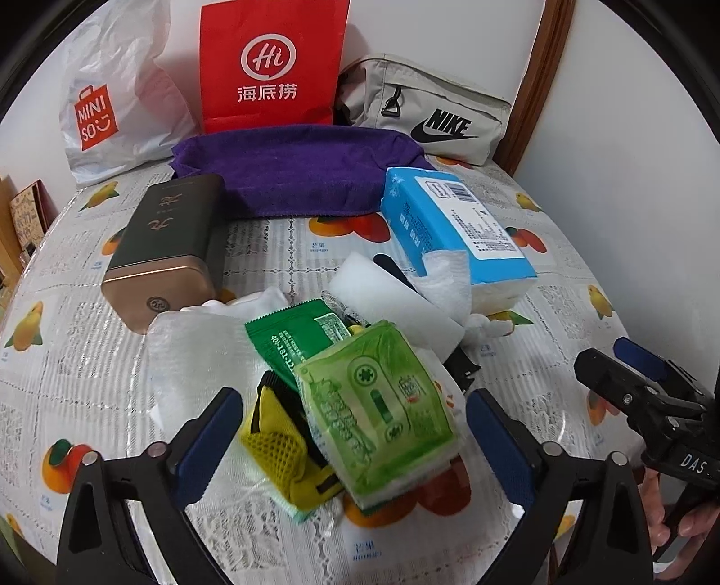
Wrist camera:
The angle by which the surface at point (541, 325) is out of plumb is 90 degrees.
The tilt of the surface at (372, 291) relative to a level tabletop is 44 degrees.
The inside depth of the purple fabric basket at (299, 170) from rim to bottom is 3.2 cm.
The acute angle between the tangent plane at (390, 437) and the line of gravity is 71 degrees.
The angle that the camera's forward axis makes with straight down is 41 degrees.
